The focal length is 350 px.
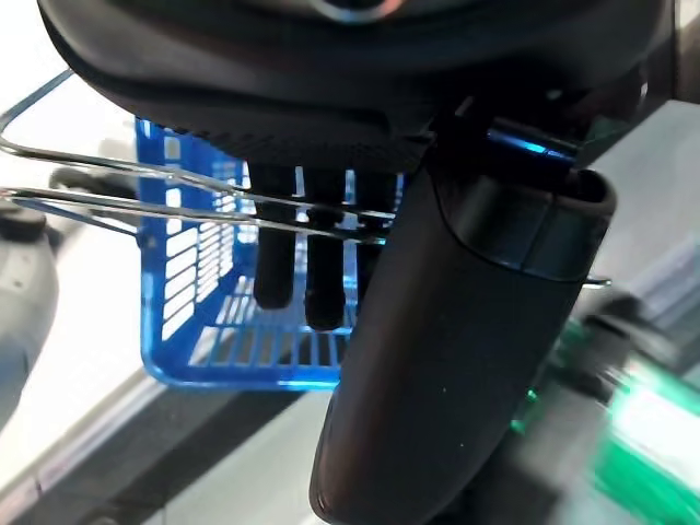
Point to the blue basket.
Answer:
(197,316)

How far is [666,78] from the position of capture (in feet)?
2.453

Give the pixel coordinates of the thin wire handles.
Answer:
(168, 209)

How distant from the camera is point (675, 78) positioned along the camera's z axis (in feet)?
2.441
